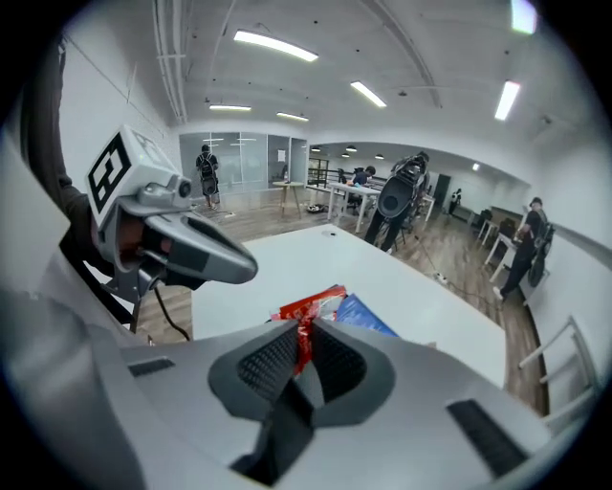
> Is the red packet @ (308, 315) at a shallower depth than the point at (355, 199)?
Yep
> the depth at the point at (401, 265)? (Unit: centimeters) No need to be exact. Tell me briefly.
The distance from the camera to the point at (401, 265) is 43 cm.
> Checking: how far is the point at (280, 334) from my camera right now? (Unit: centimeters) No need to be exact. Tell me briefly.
The distance between the lens and the point at (280, 334) is 8 cm.
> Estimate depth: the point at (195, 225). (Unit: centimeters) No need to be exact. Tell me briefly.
The point at (195, 225) lies at roughly 13 cm from the camera.
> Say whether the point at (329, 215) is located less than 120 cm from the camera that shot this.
Nope
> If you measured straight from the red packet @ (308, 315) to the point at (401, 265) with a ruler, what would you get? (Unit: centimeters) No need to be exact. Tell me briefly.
The 3D distance between the red packet @ (308, 315) and the point at (401, 265) comes to 44 cm.
